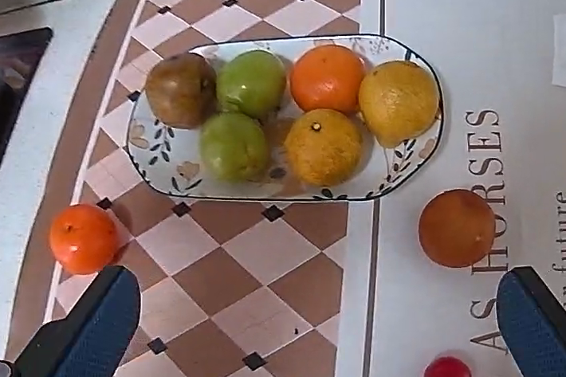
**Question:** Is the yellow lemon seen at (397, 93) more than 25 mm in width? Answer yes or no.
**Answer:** yes

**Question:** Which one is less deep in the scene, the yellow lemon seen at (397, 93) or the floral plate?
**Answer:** yellow lemon

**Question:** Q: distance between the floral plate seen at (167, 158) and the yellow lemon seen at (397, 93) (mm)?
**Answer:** 213

